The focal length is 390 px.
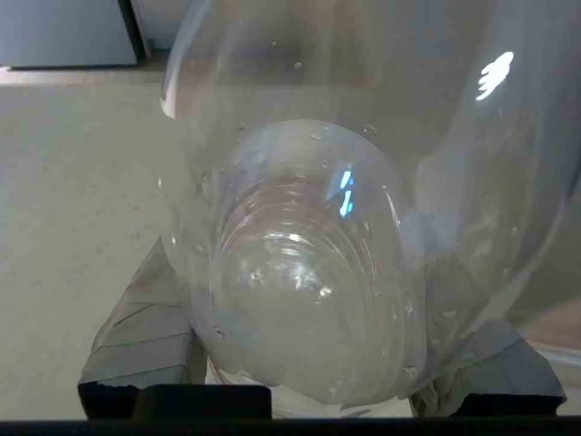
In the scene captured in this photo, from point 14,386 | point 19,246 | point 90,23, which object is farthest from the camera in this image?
point 90,23

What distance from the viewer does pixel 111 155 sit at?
375mm

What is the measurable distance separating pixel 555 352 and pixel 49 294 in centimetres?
37.6

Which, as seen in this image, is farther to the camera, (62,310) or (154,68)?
(154,68)

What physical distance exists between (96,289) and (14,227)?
4.13 inches

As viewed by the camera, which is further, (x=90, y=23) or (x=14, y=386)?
(x=90, y=23)

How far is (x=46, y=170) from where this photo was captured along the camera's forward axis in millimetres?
361

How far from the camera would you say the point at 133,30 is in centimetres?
156.2

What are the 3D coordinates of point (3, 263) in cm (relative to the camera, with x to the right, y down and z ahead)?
(-24.0, 3.8, 30.6)

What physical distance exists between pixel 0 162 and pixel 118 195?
0.433 feet

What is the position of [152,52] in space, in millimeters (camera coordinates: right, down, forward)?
(-619, -738, 1703)

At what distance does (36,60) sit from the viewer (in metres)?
1.595

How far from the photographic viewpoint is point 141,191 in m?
0.353

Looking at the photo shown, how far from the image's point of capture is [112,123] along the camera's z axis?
0.398 metres

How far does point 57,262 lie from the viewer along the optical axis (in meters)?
0.310

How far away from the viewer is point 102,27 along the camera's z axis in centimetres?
150.5

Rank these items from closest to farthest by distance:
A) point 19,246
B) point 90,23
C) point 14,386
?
point 14,386, point 19,246, point 90,23

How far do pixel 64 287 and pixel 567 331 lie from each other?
0.355 metres

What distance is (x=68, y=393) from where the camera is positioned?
25.8 centimetres

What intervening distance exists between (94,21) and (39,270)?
154.2 cm

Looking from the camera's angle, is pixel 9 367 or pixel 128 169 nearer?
pixel 9 367

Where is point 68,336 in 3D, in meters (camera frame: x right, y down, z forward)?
(-0.166, 0.089, 0.278)

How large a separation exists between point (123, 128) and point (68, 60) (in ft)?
5.091
